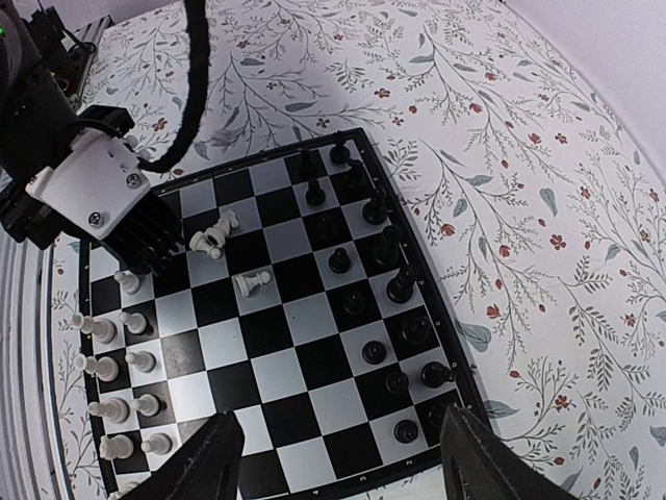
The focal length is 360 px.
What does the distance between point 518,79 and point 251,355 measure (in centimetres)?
43.7

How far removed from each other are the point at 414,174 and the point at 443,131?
0.067 metres

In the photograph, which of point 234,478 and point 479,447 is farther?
point 234,478

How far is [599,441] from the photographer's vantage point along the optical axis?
20.4cm

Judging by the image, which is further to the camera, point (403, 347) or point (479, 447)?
point (403, 347)

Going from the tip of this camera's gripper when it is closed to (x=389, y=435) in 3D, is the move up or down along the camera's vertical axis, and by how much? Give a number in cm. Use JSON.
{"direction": "down", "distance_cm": 6.9}

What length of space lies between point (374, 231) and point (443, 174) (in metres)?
0.099

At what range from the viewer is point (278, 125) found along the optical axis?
1.112 ft

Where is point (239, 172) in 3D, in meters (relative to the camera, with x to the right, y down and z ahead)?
(-0.082, -0.064, 0.294)

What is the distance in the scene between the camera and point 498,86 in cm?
36.9

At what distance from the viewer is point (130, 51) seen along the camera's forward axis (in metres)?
0.426

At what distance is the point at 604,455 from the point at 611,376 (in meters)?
0.069

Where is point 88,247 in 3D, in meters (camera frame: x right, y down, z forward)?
(-0.220, 0.000, 0.265)

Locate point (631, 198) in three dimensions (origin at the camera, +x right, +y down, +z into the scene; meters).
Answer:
(0.336, -0.055, 0.302)

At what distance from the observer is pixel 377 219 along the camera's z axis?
0.265 m

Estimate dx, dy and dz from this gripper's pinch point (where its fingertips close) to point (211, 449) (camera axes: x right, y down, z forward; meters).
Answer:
(-0.032, -0.002, -0.019)

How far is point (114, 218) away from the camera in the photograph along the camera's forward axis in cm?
13.5

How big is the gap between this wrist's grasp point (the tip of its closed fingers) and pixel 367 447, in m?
0.135

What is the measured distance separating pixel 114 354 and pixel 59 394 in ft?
0.275

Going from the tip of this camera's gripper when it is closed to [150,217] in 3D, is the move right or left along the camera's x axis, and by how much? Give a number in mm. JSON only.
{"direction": "left", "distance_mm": 85}

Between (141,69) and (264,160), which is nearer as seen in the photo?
(264,160)

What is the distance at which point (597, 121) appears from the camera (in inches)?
13.88

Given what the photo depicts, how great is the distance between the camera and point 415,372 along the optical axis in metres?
0.223

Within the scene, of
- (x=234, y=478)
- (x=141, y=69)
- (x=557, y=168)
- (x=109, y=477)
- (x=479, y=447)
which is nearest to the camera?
(x=479, y=447)

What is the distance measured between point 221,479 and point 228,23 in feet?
1.799

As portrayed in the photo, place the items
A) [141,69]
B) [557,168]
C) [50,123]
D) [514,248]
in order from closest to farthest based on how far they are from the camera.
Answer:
[50,123], [514,248], [557,168], [141,69]

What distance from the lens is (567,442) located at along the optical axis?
0.207m
